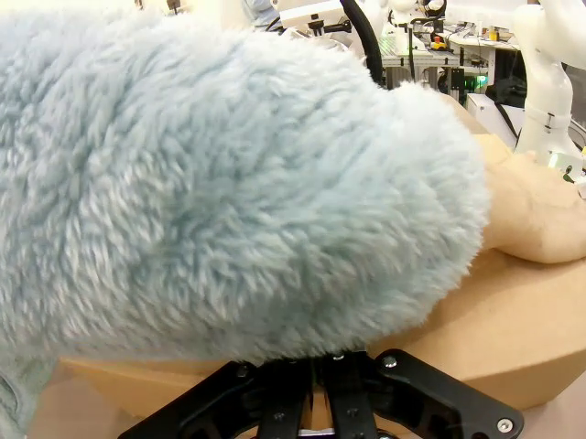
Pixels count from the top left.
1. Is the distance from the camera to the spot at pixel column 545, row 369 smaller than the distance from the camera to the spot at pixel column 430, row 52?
Yes.
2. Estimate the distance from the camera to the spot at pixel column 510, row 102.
163.8 cm.
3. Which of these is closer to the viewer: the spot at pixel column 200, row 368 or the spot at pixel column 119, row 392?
The spot at pixel column 200, row 368.
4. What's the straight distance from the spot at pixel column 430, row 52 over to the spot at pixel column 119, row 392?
223.8 cm.
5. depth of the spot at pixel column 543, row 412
17.3 cm.
